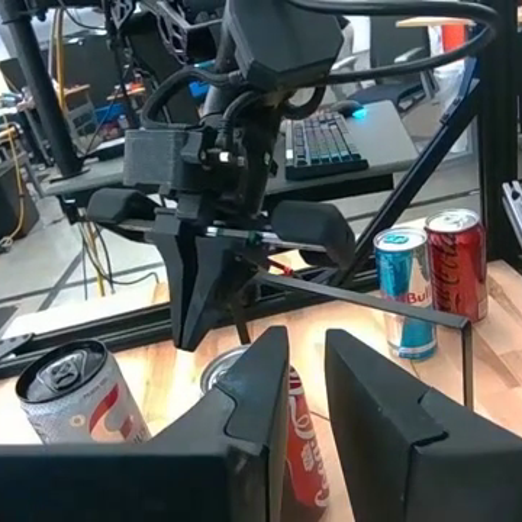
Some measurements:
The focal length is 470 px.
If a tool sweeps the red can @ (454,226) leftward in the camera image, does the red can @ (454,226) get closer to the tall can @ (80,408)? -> Yes
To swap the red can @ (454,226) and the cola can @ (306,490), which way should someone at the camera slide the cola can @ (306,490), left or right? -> Right
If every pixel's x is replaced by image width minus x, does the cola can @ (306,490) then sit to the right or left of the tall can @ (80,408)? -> Left
